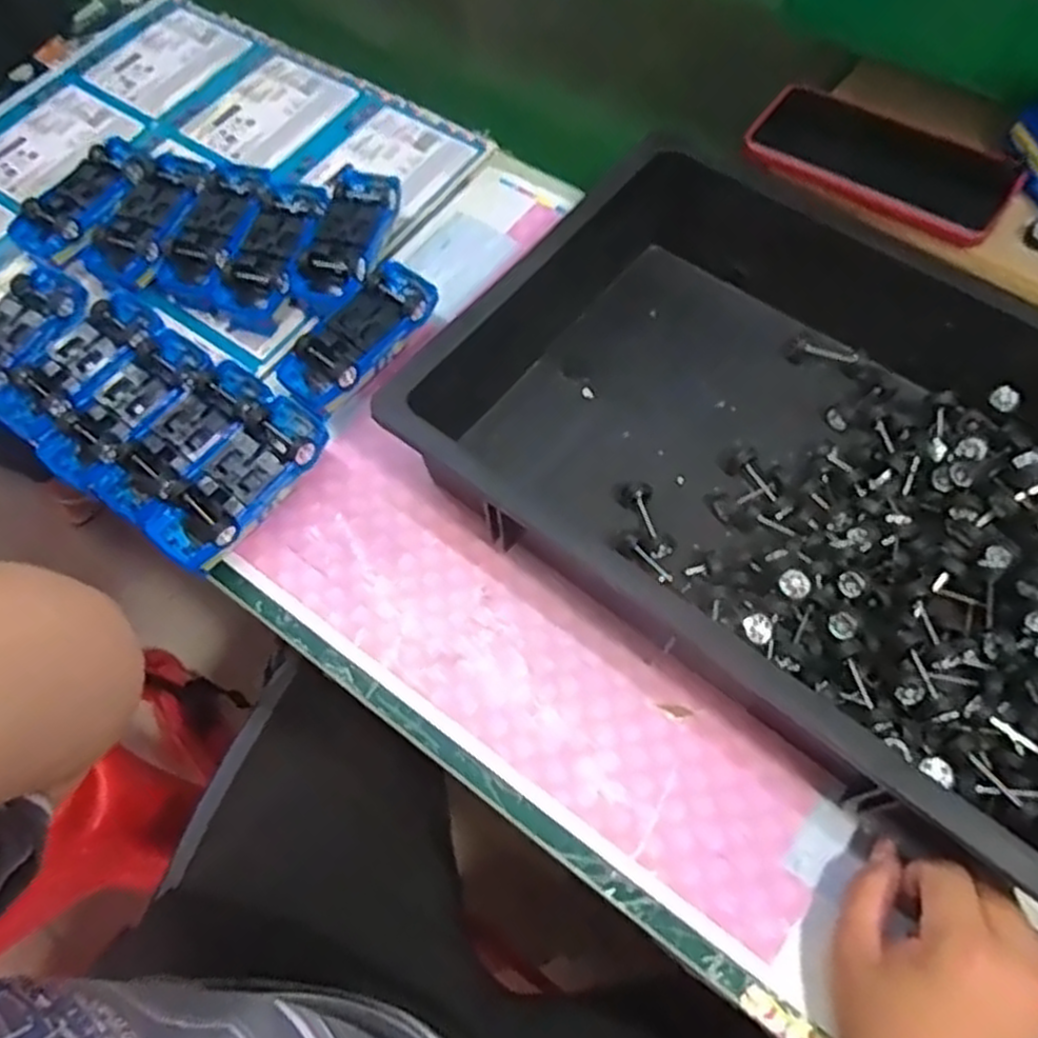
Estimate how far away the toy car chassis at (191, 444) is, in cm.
54.8
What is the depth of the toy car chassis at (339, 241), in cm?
62.5
